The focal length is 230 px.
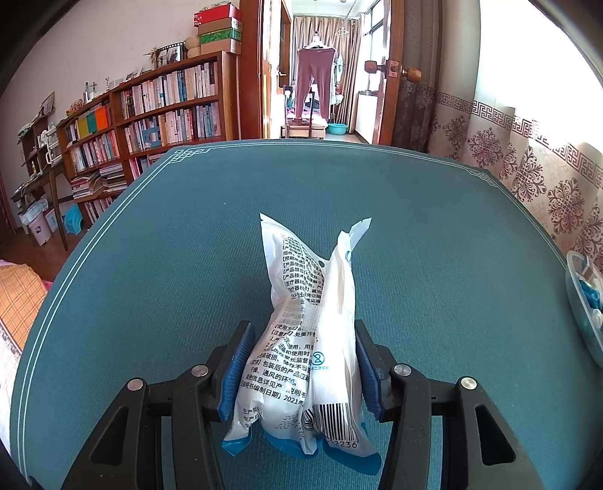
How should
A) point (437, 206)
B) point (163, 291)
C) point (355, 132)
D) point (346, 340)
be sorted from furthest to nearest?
point (355, 132), point (437, 206), point (163, 291), point (346, 340)

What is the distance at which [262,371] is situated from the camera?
0.080 meters

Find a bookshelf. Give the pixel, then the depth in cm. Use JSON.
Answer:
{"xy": [151, 124], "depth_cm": 100.5}

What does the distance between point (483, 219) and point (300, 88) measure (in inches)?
104.67

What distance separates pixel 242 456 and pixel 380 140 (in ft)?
2.545

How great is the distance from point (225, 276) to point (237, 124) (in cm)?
136.4

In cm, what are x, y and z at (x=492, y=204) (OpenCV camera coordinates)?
(33.0, -10.6, 29.7)

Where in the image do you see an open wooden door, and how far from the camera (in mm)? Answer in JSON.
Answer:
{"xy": [392, 75], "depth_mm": 472}

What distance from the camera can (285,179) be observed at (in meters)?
0.290

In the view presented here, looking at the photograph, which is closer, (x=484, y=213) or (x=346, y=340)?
(x=346, y=340)

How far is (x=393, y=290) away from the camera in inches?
6.72

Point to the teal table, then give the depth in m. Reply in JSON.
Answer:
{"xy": [188, 264], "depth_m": 0.183}

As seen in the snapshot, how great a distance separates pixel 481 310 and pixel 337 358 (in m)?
0.159

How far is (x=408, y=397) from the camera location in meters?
0.060

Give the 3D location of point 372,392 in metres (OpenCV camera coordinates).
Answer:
(0.025, 0.046, 0.073)

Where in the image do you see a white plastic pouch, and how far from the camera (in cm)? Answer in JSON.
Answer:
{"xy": [309, 339], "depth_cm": 8.9}

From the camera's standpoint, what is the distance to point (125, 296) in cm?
15.5

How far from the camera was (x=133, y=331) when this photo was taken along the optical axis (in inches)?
5.28

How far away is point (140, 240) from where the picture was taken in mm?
203

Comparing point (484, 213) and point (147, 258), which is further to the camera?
point (484, 213)

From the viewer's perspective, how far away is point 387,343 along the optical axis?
0.140 meters
